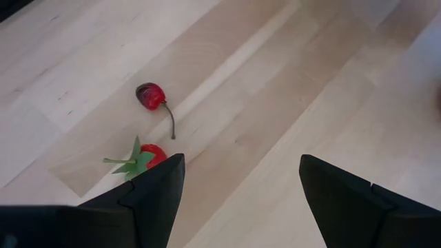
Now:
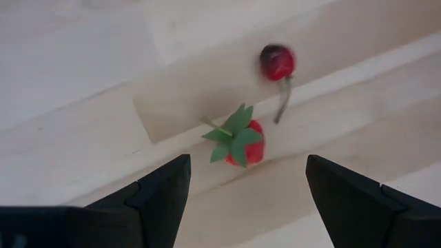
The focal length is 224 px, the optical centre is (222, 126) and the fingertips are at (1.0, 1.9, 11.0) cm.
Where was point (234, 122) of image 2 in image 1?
[134, 151]
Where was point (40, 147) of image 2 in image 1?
out of view
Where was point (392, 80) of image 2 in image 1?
[245, 71]
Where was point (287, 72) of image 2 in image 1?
[160, 100]
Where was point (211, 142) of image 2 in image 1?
[124, 174]
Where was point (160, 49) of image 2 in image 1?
[57, 122]
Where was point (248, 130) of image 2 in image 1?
[143, 153]
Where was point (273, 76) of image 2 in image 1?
[150, 107]
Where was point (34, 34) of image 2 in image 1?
out of view
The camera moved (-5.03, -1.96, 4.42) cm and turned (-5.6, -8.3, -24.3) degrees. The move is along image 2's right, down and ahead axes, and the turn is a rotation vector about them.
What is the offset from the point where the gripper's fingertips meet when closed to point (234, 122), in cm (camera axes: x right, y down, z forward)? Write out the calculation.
In image 1: (134, 151)
Lens distortion: small
Corrected for the turn = (134, 151) rotated by (5.6, 8.3, 24.3) degrees = (171, 99)
Shift in x = 171 - 234 = -63 px
Pixels from centre = 171 - 222 = -51 px
Depth = (focal length * move right - pixels from centre * move ahead) / shift = (224 * (-5.03) - (-51) * 4.42) / (-63) = (-1126.72 - (-225.42)) / (-63) = -901.3 / (-63) = 14.3 cm
Right of the camera = (x - centre x) * depth / focal length = (234 - 222) * 14.3 / 224 = 0.8 cm
Down from the camera = (y - centre y) * depth / focal length = (122 - 126) * 14.3 / 224 = -0.3 cm
From the fingertips = (right, down, depth) - fingertips = (0.8, -0.3, 14.3) - (1.0, 1.9, 11.0) = (-0.2, -2.2, 3.3) cm
Between the fingers? no
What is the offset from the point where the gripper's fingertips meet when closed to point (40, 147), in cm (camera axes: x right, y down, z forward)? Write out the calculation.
In image 1: out of view, so can't triangulate
Depth by eye ≈ 14.8 cm
Right of the camera ≈ -12.2 cm
Down from the camera ≈ 1.4 cm
From the fingertips = (right, down, depth) - fingertips = (-12.2, 1.4, 14.8) - (1.0, 1.9, 11.0) = (-13.2, -0.5, 3.8) cm
Between the fingers? no
